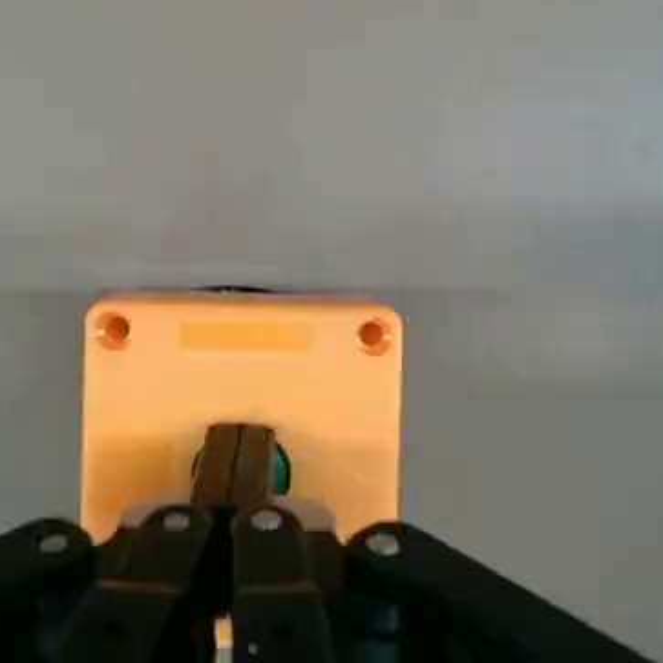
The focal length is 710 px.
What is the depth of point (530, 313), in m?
0.235
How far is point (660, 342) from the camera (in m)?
0.237
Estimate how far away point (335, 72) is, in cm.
22.8
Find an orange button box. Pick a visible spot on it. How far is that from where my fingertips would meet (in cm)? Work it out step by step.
Where the fingertips would meet: pixel (243, 464), depth ≈ 15.6 cm
Orange button box: pixel (152, 397), depth ≈ 16.5 cm
Ahead = object depth − fingertip depth = 16.5 − 15.6 = 0.9 cm
Right of the fingertips ≈ -2.2 cm
Down from the fingertips ≈ -1.3 cm
Total distance = √(ahead² + right² + down²) = √(0.9² + (-2.2)² + (-1.3)²) = 2.7 cm
